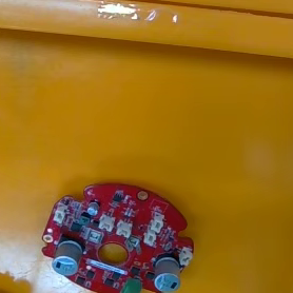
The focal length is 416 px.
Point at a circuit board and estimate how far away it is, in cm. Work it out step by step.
Pixel: (117, 237)
Opposite edges: (54, 206), (180, 273)
Apparent size = sqrt((180 - 54)^2 + (273 - 206)^2) = 143 px
Physical size ≈ 8.6 cm
Depth = focal length * physical size / apparent size = 416 * 8.6 / 143 = 25.0 cm
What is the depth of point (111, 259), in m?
0.268
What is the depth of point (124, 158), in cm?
24.7
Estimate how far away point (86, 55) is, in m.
0.226
